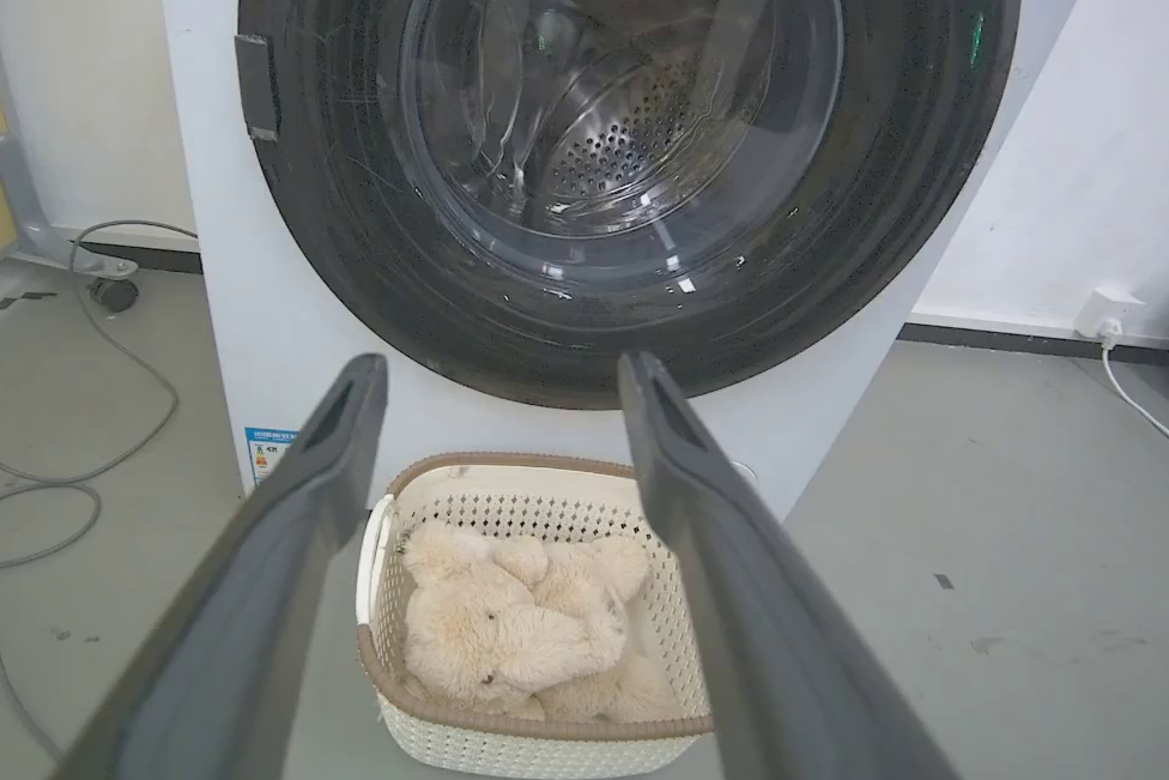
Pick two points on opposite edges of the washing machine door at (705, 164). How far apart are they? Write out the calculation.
Physical size: about 49.9 cm
Edge pixels: (260, 164), (974, 164)
Apparent size = 974 - 260 = 714 px
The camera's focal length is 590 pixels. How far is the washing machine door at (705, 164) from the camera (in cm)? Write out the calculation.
Distance = focal length * physical size / apparent size = 590 * 49.9 / 714 = 41.2 cm
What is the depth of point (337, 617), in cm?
57.5
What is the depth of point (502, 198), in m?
0.500
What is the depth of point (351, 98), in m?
0.399
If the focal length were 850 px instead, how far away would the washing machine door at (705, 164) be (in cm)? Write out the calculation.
Distance = focal length * physical size / apparent size = 850 * 49.9 / 714 = 59.4 cm
